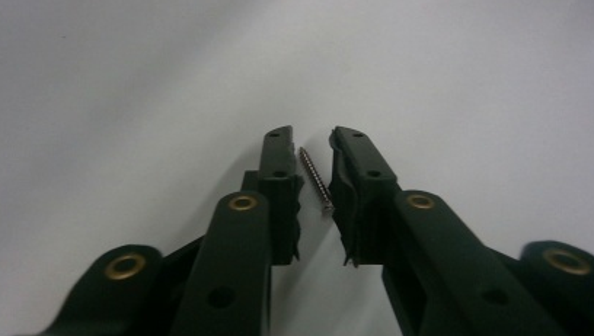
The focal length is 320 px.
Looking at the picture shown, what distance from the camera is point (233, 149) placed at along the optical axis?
11.6 cm

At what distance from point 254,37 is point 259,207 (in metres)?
0.090

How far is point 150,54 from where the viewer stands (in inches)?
4.86

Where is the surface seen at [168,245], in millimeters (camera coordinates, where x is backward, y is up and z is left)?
(-103, -25, 42)

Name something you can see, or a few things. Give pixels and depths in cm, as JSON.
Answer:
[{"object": "screw", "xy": [315, 181], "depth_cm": 10.9}]

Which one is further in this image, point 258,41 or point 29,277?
point 258,41

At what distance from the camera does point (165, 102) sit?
11.8 centimetres

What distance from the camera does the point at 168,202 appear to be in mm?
107

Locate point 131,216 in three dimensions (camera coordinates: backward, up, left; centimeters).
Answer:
(-10.4, -1.6, 5.5)

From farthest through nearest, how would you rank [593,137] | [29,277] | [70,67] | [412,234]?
[593,137] → [70,67] → [29,277] → [412,234]

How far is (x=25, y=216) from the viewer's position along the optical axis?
99mm

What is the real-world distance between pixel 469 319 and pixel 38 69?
0.495 ft

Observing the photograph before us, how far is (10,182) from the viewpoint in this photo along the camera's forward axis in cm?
10.2

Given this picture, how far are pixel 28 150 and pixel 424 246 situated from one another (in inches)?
4.96

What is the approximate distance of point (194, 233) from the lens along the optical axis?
0.345ft

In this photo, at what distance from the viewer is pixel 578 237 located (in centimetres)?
12.3

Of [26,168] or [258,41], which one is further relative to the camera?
[258,41]

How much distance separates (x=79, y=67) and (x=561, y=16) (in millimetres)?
224
